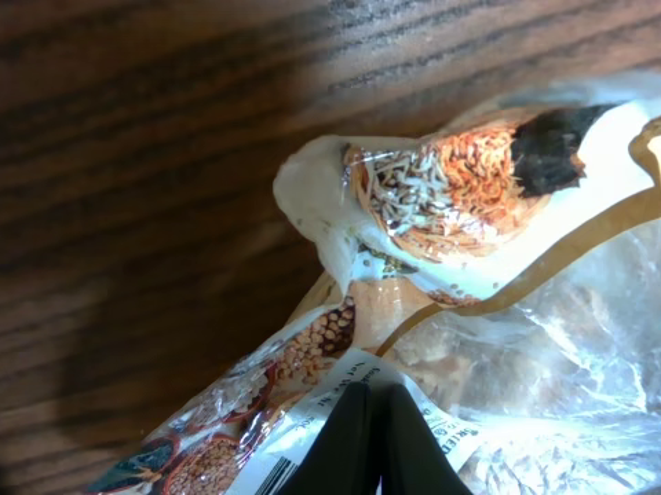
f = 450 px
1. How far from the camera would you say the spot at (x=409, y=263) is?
About 92mm.
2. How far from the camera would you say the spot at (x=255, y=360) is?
About 98mm.
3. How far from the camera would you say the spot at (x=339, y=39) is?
About 84mm.
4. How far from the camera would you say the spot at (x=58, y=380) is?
About 105mm.
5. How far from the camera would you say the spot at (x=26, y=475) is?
About 114mm.
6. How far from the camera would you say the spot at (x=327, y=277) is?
About 98mm.
